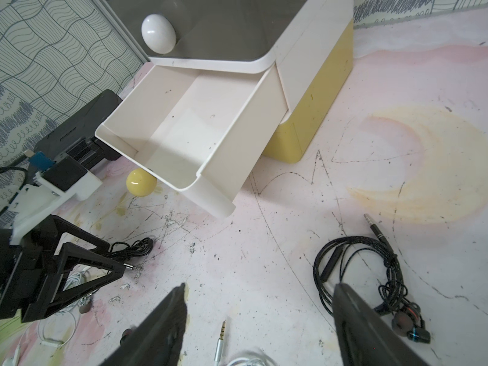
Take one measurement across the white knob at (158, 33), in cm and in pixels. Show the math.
True span ≈ 2.8 cm
Edge pixels: (147, 45), (169, 23)
Span in the image = sqrt((169 - 147)^2 + (45 - 23)^2) = 31 px
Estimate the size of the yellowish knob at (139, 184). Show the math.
True span ≈ 2.6 cm
Edge pixels: (133, 194), (147, 172)
Span in the image = sqrt((147 - 133)^2 + (194 - 172)^2) = 26 px
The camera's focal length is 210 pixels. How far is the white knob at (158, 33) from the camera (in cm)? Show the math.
Distance from the camera = focal length * true span / span in the image = 210 * 2.8 / 31 = 19.0 cm
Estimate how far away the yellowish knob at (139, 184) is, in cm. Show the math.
Distance from the camera = focal length * true span / span in the image = 210 * 2.6 / 26 = 21.0 cm
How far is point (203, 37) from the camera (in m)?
0.178
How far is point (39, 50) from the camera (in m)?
0.519
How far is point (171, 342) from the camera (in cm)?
8.0
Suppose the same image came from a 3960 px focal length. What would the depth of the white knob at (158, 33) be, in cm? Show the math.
Distance from the camera = focal length * true span / span in the image = 3960 * 2.8 / 31 = 357.7 cm
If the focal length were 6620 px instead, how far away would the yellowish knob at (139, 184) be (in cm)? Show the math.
Distance from the camera = focal length * true span / span in the image = 6620 * 2.6 / 26 = 662.0 cm
